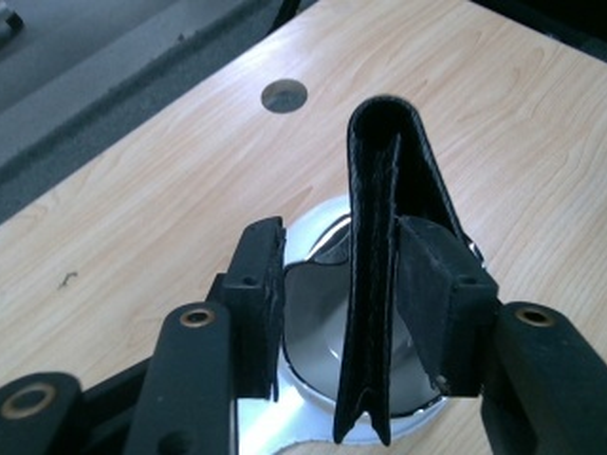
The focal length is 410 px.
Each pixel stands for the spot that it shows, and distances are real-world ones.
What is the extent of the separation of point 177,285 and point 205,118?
182 mm

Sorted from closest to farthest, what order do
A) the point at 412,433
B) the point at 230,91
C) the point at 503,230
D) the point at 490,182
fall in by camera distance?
the point at 412,433 < the point at 503,230 < the point at 490,182 < the point at 230,91

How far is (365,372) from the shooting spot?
0.339 feet

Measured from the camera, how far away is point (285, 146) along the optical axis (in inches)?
15.74

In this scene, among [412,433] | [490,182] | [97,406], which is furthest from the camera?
[490,182]

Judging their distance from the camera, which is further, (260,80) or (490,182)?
(260,80)

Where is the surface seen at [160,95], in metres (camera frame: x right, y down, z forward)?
(-0.445, -0.410, 1.272)

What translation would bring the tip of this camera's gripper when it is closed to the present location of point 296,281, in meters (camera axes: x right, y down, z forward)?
(-0.012, 0.021, 0.104)

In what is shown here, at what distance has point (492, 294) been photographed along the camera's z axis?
0.072 metres

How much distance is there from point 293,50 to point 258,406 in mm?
372

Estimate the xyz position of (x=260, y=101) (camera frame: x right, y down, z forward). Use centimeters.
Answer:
(-4.5, -13.2, 43.1)

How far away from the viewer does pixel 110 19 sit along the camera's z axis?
4.801 ft

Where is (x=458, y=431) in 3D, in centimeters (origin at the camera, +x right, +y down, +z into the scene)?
(10.4, 13.7, 27.5)

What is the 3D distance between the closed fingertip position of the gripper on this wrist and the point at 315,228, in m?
0.111

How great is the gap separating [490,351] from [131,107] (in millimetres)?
1370

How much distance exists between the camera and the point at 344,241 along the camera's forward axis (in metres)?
0.217

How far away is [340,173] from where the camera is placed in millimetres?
381

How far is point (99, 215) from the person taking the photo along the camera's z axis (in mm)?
379

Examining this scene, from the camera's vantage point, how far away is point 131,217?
0.375m

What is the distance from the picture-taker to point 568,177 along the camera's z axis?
361 mm

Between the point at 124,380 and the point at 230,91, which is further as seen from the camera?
the point at 230,91

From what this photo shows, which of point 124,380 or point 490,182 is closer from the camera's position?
point 124,380

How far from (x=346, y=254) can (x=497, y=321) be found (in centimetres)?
14.5

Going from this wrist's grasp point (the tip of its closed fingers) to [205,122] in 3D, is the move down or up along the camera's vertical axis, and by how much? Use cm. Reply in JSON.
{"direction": "up", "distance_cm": 11.6}

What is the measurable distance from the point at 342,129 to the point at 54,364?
0.321 metres

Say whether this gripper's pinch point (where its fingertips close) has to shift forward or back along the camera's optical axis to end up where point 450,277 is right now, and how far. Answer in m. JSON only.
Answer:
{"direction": "back", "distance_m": 0.039}
